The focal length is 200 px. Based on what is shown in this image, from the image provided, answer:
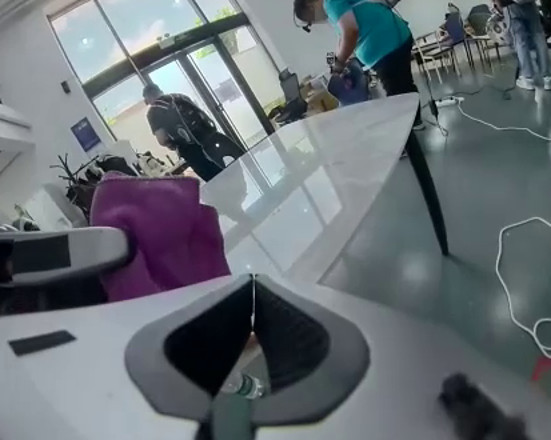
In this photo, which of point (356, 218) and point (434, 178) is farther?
point (434, 178)

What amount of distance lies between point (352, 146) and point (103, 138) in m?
3.402

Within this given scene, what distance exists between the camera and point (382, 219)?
118.8cm

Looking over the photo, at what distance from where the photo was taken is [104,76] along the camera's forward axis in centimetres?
206.7

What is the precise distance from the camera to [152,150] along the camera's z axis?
113.50 inches

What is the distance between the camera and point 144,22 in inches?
82.04

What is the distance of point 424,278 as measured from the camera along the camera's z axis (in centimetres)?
81.3

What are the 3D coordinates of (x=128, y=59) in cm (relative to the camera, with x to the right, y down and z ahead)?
(-246.4, -260.1, 217.1)

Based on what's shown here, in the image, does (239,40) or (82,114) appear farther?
(239,40)

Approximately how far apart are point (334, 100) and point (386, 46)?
2.528 m

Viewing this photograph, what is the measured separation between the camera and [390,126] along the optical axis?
15.68 inches

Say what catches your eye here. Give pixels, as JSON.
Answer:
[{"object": "cloth", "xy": [155, 234]}]

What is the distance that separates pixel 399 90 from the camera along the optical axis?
1.196 m

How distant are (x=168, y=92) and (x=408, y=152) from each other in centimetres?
377.8

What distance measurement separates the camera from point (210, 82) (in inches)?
121.40

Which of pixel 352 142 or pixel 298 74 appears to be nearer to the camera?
pixel 352 142

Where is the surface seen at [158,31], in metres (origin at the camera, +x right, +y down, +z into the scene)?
(-2.112, -3.343, 2.278)

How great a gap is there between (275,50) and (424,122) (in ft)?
10.951
